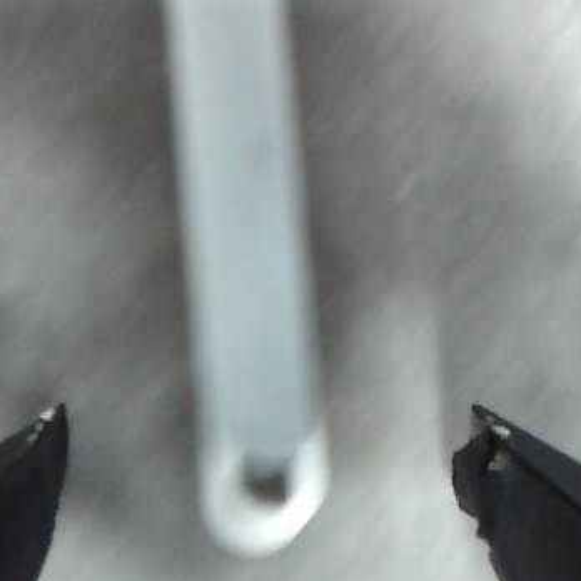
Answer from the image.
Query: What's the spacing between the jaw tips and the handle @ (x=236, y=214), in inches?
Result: ~1.6 in
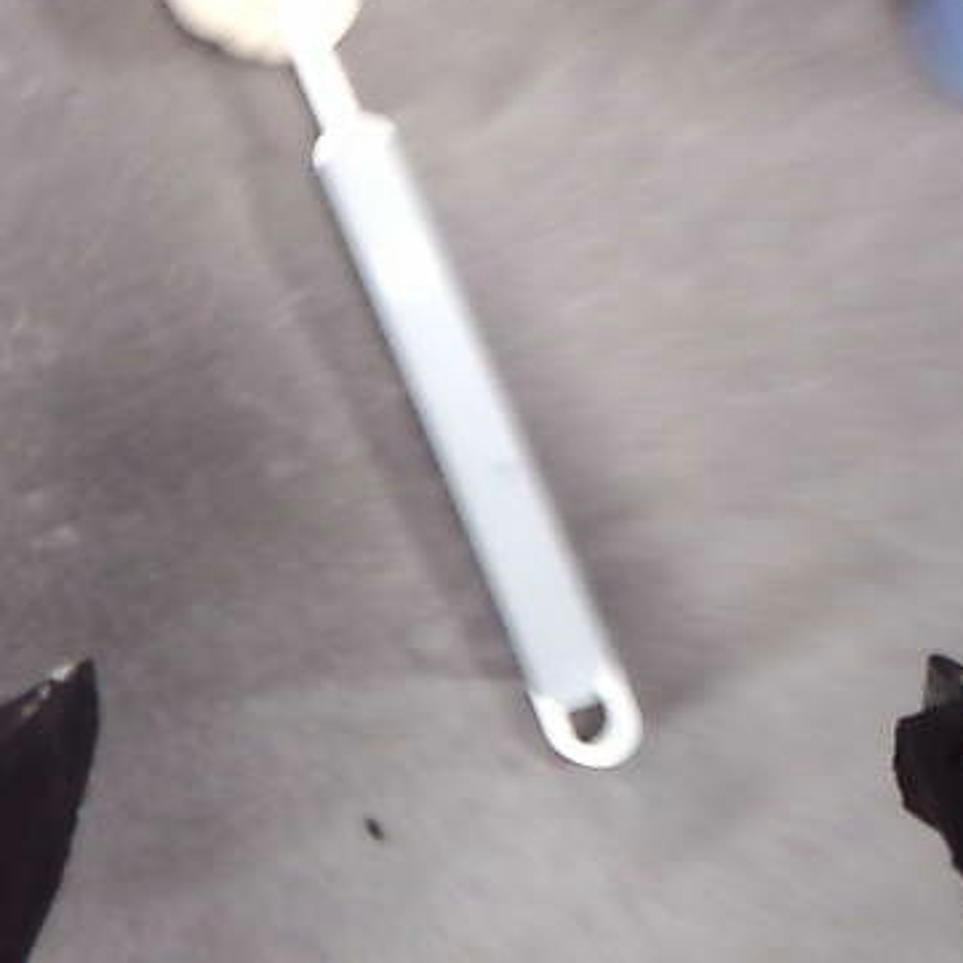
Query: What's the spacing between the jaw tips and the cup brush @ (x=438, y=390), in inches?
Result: ~6.4 in
